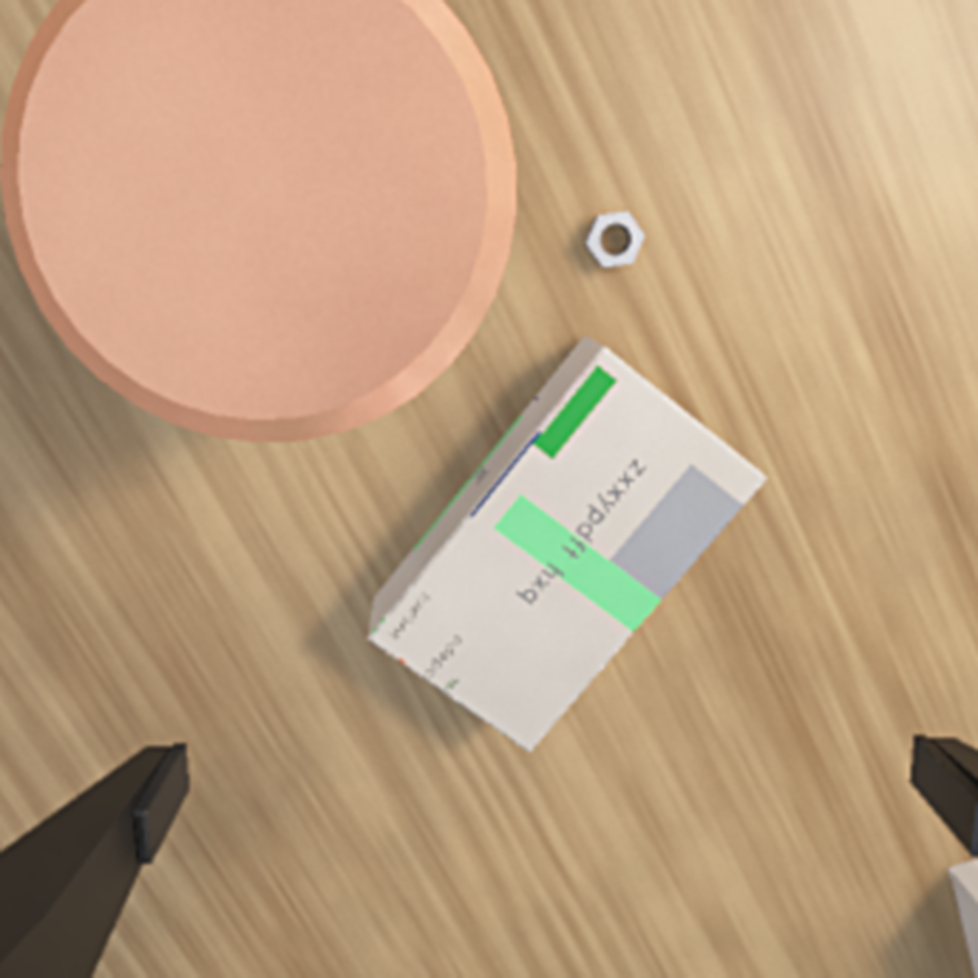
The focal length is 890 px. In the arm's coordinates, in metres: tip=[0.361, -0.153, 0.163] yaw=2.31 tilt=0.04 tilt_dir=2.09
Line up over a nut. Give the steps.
Nut: pixel (630, 239)
Spot straight below the gripper: (494, 521)
Offset right in the picture: about 0.037 m
Offset up in the picture: about 0.068 m
Picture right, in the arm's axes = (cos(yaw), sin(yaw)) = (cos(2.31), sin(2.31)) = (-0.674, 0.739)
Picture up, in the arm's axes = (-sin(yaw), cos(yaw)) = (-0.739, -0.674)
Move = offset right * picture right + offset up * picture up = 0.037 * (-0.674, 0.739) + 0.068 * (-0.739, -0.674) = (-0.075, -0.018) m
Target = tip + move = (0.361, -0.153) + (-0.075, -0.018) = (0.286, -0.171) m
Distance to move = sqrt((-0.075)^2 + (-0.018)^2) = 0.077 m
Lined up before the move (within 0.02 m)? 0.077 >= 0.02, so no
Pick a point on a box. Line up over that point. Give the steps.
Box: pixel (559, 545)
Spot straight below the gripper: (494, 521)
Offset right in the picture: about 0.016 m
Offset up in the picture: about -0.006 m
Picture right, in the arm's axes = (cos(yaw), sin(yaw)) = (cos(2.31), sin(2.31)) = (-0.674, 0.739)
Picture up, in the arm's axes = (-sin(yaw), cos(yaw)) = (-0.739, -0.674)
Move = offset right * picture right + offset up * picture up = 0.016 * (-0.674, 0.739) + (-0.006) * (-0.739, -0.674) = (-0.006, 0.016) m
Target = tip + move = (0.361, -0.153) + (-0.006, 0.016) = (0.355, -0.137) m
Distance to move = sqrt((-0.006)^2 + 0.016^2) = 0.017 m
Lined up before the move (within 0.02 m)? 0.017 < 0.02, so yes
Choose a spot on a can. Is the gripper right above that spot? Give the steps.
Can: pixel (259, 177)
Spot straight below the gripper: (494, 521)
Offset right in the picture: about -0.035 m
Offset up in the picture: about 0.076 m
Picture right, in the arm's axes = (cos(yaw), sin(yaw)) = (cos(2.31), sin(2.31)) = (-0.674, 0.739)
Picture up, in the arm's axes = (-sin(yaw), cos(yaw)) = (-0.739, -0.674)
Move = offset right * picture right + offset up * picture up = -0.035 * (-0.674, 0.739) + 0.076 * (-0.739, -0.674) = (-0.033, -0.077) m
Target = tip + move = (0.361, -0.153) + (-0.033, -0.077) = (0.328, -0.230) m
Distance to move = sqrt((-0.033)^2 + (-0.077)^2) = 0.084 m
Lined up (within 0.02 m)? 0.084 >= 0.02, so no
